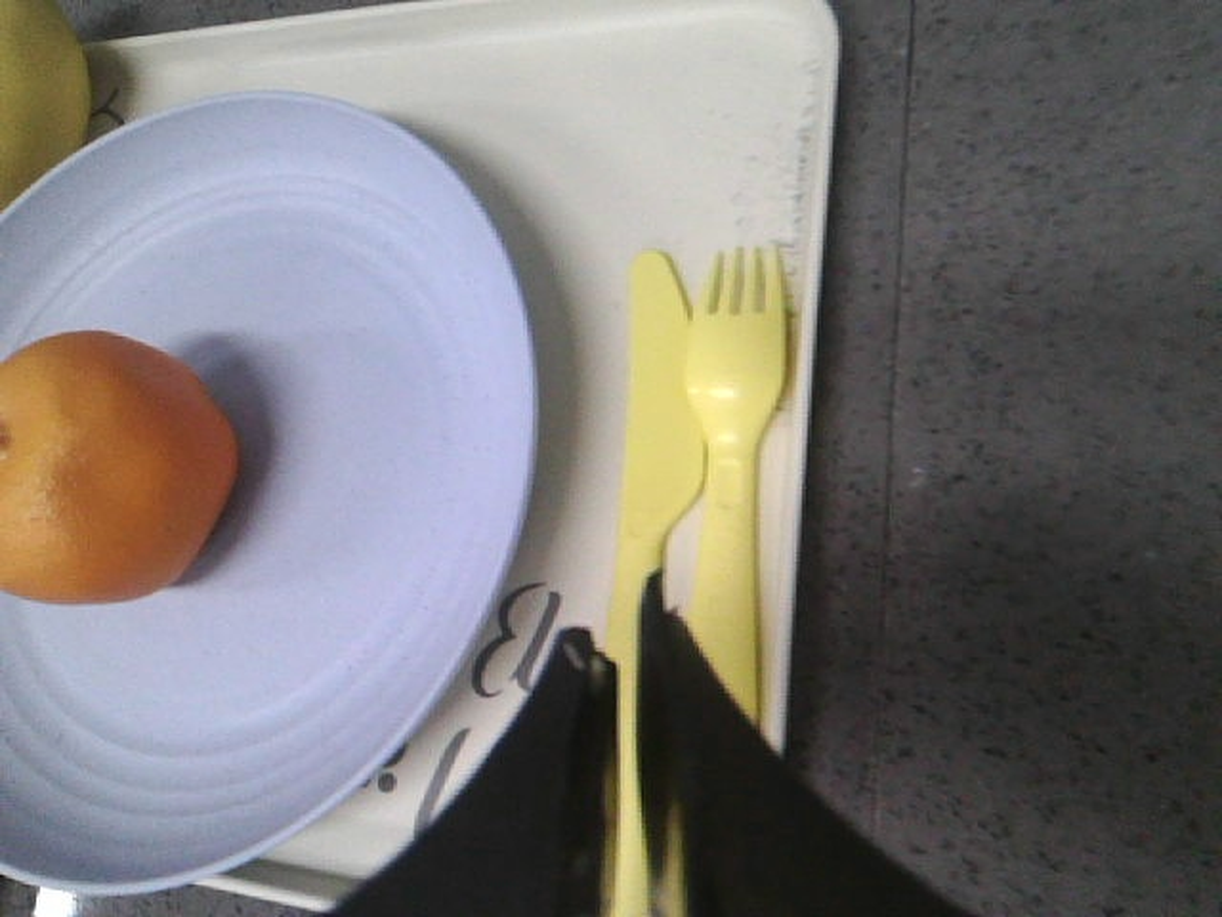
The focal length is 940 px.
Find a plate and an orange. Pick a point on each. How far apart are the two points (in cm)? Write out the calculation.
Plate: pixel (273, 237), depth ≈ 30.3 cm
Orange: pixel (117, 440), depth ≈ 22.6 cm
Difference in the image plane ≈ 6.5 cm
Depth difference = 30.3 - 22.6 = 7.7 cm
Total distance = √(difference in the image plane² + depth difference²) = √(6.5² + 7.7²) = 10.1 cm
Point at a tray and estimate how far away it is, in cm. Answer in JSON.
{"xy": [613, 128], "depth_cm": 27.4}
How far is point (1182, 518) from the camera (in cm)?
20.9
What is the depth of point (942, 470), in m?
0.226
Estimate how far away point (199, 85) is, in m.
0.332
